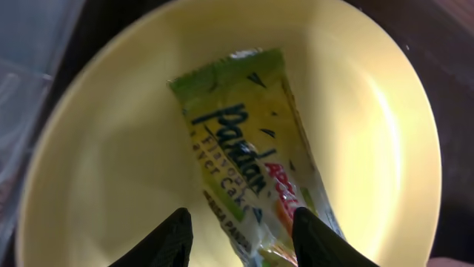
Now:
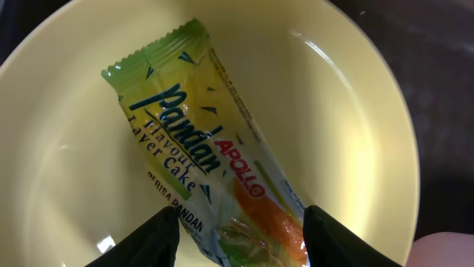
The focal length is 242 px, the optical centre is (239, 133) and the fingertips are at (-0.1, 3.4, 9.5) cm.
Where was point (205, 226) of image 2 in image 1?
[253, 248]
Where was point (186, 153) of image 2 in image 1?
[240, 174]
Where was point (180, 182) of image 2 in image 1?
[235, 203]
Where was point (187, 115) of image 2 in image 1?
[245, 135]
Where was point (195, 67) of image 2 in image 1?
[264, 90]
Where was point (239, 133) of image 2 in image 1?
[292, 159]
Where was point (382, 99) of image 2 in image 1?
[415, 132]
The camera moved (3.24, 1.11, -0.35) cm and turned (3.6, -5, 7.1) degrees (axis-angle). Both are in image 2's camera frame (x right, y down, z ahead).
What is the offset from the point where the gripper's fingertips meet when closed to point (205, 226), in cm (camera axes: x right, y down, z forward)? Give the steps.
In image 1: (253, 248)
Lens distortion: small
Corrected for the turn = (253, 248) rotated by (-3.6, 5, -7.1) degrees = (291, 265)
Parallax in x = 291 - 205 = 86 px
Pixels from centre = 291 - 239 = 52 px
Depth = (focal length · move right - pixels from centre · move ahead) / parallax = (242 · 3.24 - 52 · (-0.35)) / 86 = (784.08 - (-18.2)) / 86 = 802.28 / 86 = 9.3 cm
Right of the camera = (x - centre x) · depth / focal length = (205 - 239) · 9.3 / 242 = -1.3 cm
Down from the camera = (y - centre y) · depth / focal length = (226 - 133) · 9.3 / 242 = 3.6 cm
From the fingertips = (right, down, depth) - fingertips = (-1.3, 3.6, 9.3) - (-0.1, 3.4, 9.5) = (-1.2, 0.2, -0.2) cm
Would the fingertips close on that exact spot? yes
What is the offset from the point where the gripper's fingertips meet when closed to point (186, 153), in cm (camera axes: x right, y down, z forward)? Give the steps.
In image 1: (240, 174)
Lens distortion: small
Corrected for the turn = (240, 174) rotated by (-3.6, 5, -7.1) degrees = (267, 188)
Parallax in x = 267 - 186 = 81 px
Pixels from centre = 267 - 239 = 28 px
Depth = (focal length · move right - pixels from centre · move ahead) / parallax = (242 · 3.24 - 28 · (-0.35)) / 81 = (784.08 - (-9.8)) / 81 = 793.88 / 81 = 9.8 cm
Right of the camera = (x - centre x) · depth / focal length = (186 - 239) · 9.8 / 242 = -2.1 cm
Down from the camera = (y - centre y) · depth / focal length = (153 - 133) · 9.8 / 242 = 0.8 cm
From the fingertips = (right, down, depth) - fingertips = (-2.1, 0.8, 9.8) - (-0.1, 3.4, 9.5) = (-2.0, -2.6, 0.3) cm
Would the fingertips close on that exact spot? no
